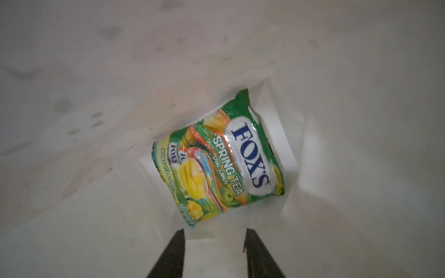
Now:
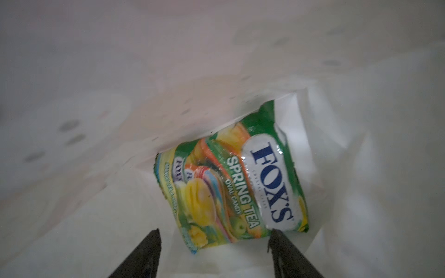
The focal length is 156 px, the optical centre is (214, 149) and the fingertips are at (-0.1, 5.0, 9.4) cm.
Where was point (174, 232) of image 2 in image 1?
[173, 212]
